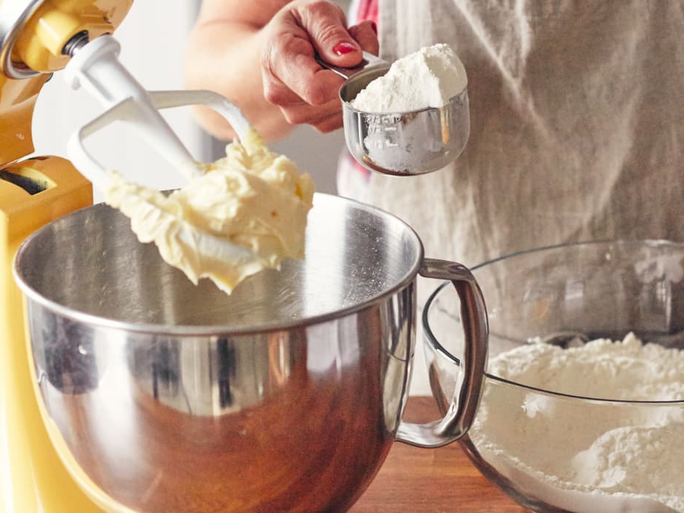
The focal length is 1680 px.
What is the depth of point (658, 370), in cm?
104.7
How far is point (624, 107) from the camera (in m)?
1.198
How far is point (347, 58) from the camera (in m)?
1.084
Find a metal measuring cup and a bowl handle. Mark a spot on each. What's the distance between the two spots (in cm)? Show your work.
Metal measuring cup: at (399, 128), depth ≈ 104.1 cm
Bowl handle: at (467, 364), depth ≈ 88.9 cm
Difference in the image plane ≈ 13.2 cm
Depth difference = 104.1 - 88.9 = 15.2 cm
Straight-line distance = √(difference in the image plane² + depth difference²) = √(13.2² + 15.2²) = 20.1 cm
